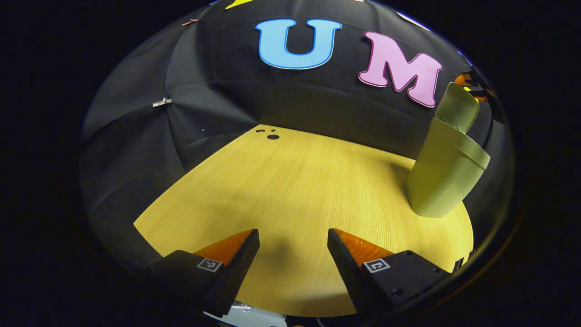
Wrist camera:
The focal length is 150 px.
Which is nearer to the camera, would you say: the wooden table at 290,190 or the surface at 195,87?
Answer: wooden table at 290,190
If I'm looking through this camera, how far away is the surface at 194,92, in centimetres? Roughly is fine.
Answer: 51
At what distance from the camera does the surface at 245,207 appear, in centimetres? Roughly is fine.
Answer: 30
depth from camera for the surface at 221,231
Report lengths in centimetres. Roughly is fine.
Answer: 24
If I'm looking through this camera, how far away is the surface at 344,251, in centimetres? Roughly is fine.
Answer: 10
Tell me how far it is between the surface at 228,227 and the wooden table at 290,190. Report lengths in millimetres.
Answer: 180
